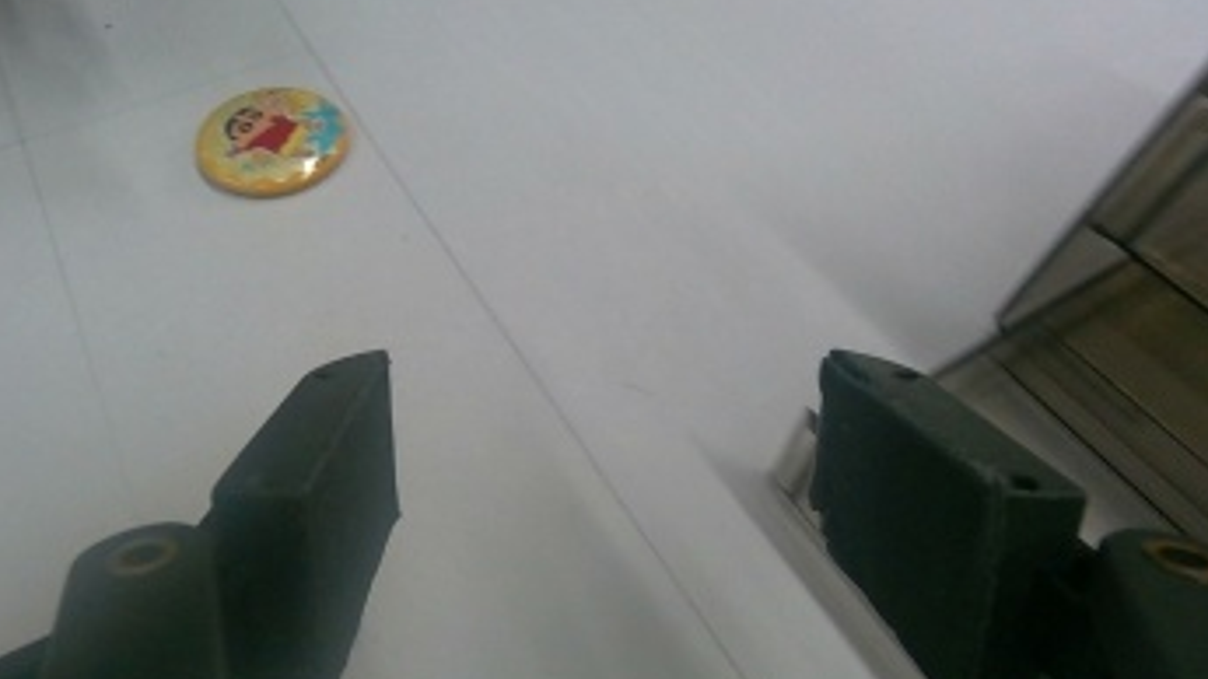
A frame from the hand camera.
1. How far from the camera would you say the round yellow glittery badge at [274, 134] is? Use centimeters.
I'd estimate 22.1 centimeters.
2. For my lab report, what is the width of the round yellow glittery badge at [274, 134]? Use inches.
About 1.7 inches across.
